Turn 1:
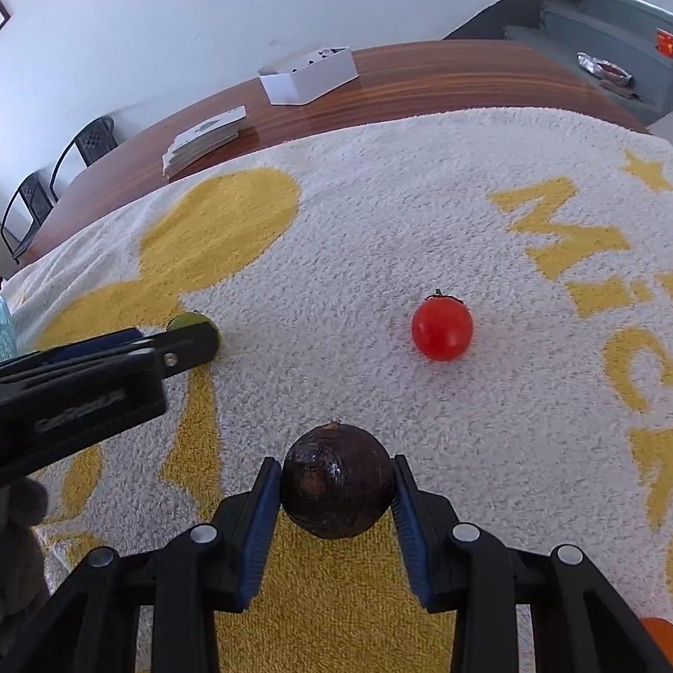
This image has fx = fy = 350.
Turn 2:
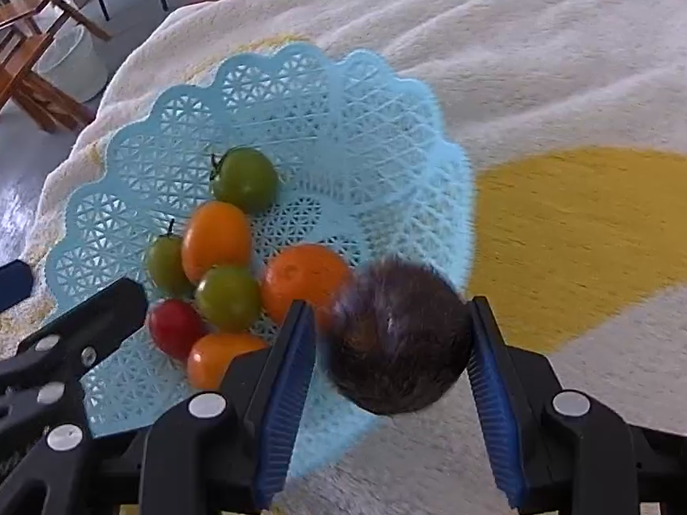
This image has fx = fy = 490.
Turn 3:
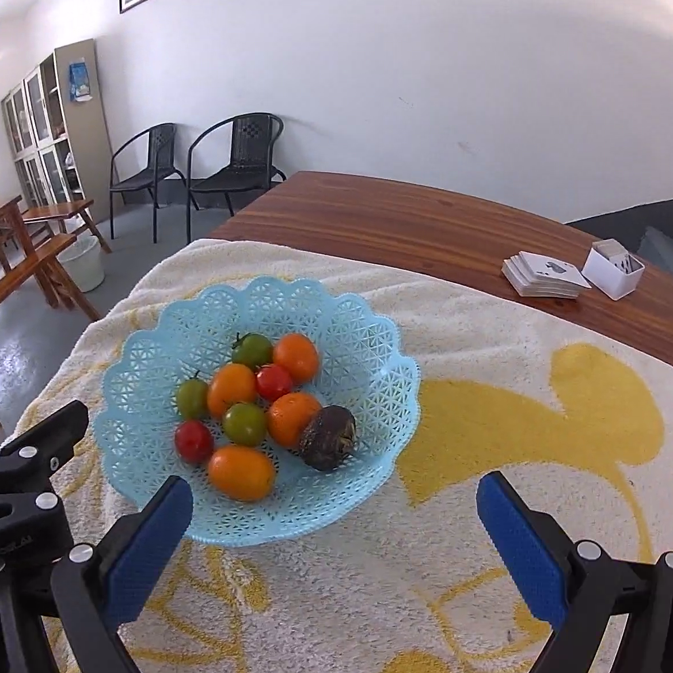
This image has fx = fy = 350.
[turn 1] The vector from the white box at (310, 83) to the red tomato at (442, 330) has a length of 37.4 cm.
